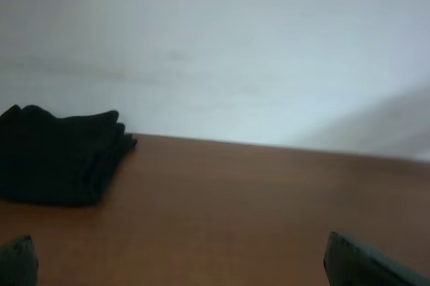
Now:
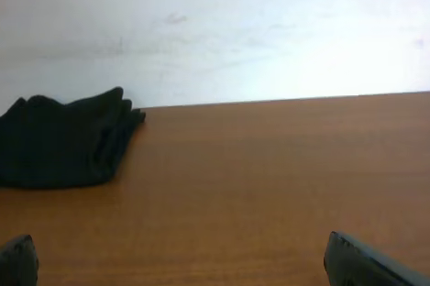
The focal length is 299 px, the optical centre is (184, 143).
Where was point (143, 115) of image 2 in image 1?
[134, 141]
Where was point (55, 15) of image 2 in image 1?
[64, 34]
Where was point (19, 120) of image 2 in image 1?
[12, 129]
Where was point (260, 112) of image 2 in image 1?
[244, 154]
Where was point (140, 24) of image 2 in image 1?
[144, 56]
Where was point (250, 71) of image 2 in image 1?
[239, 115]
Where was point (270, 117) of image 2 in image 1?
[252, 161]
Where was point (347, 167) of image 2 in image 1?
[315, 219]
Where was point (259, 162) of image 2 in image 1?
[238, 204]
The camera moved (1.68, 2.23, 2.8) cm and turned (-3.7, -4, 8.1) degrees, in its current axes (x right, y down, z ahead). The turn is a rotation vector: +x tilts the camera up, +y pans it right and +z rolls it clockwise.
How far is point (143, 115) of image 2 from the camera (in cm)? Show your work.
Match in image 1: (134, 141)
Lens distortion: small
Without the rotation = (134, 141) rotated by (3.7, 4, -8.1) degrees = (154, 127)
Shift in y = 127 - 115 = 12 px
Pixels from centre = 127 - 143 = -16 px
Depth = (focal length * move down - pixels from centre * move ahead) / shift = (299 * 2.23 - (-16) * 2.8) / 12 = (666.77 - (-44.8)) / 12 = 711.57 / 12 = 59.3 cm
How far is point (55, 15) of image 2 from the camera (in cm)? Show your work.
Match in image 1: (64, 34)
Lens distortion: small
Without the rotation = (64, 34) rotated by (3.7, 4, -8.1) degrees = (70, 32)
Shift in y = 32 - 15 = 17 px
Pixels from centre = 32 - 143 = -111 px
Depth = (focal length * move down - pixels from centre * move ahead) / shift = (299 * 2.23 - (-111) * 2.8) / 17 = (666.77 - (-310.8)) / 17 = 977.57 / 17 = 57.5 cm
